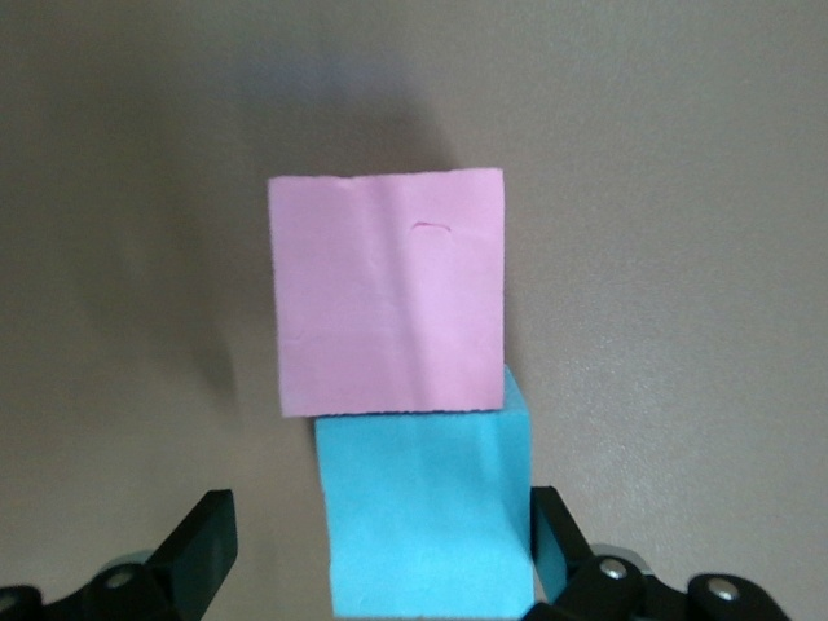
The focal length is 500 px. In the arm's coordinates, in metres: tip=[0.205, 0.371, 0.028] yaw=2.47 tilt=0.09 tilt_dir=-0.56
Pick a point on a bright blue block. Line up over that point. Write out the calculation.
Bright blue block: at (427, 490)
Where the gripper would land: (383, 494)
Gap right in the picture ≈ 0.016 m
Gap up in the picture ≈ 0.014 m
Picture right, in the arm's axes = (cos(yaw), sin(yaw)) = (cos(2.47), sin(2.47)) = (-0.783, 0.622)
Picture up, in the arm's axes = (-sin(yaw), cos(yaw)) = (-0.622, -0.783)
Move = gap right × picture right + gap up × picture up = 0.016 × (-0.783, 0.622) + 0.014 × (-0.622, -0.783) = (-0.021, -0.001) m
Goal = tip + move = (0.205, 0.371) + (-0.021, -0.001) = (0.184, 0.370) m
Length of the move = √((-0.021)² + (-0.001)²) = 0.021 m
Lined up before moving (within 0.02 m)? 0.021 ≥ 0.02, so no
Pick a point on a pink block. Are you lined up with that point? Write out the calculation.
Pink block: at (390, 259)
Where the gripper would land: (383, 494)
Gap right in the picture ≈ 0.007 m
Gap up in the picture ≈ 0.077 m
Picture right, in the arm's axes = (cos(yaw), sin(yaw)) = (cos(2.47), sin(2.47)) = (-0.783, 0.622)
Picture up, in the arm's axes = (-sin(yaw), cos(yaw)) = (-0.622, -0.783)
Move = gap right × picture right + gap up × picture up = 0.007 × (-0.783, 0.622) + 0.077 × (-0.622, -0.783) = (-0.053, -0.056) m
Goal = tip + move = (0.205, 0.371) + (-0.053, -0.056) = (0.152, 0.315) m
Length of the move = √((-0.053)² + (-0.056)²) = 0.077 m
Lined up (within 0.02 m)? 0.077 ≥ 0.02, so no
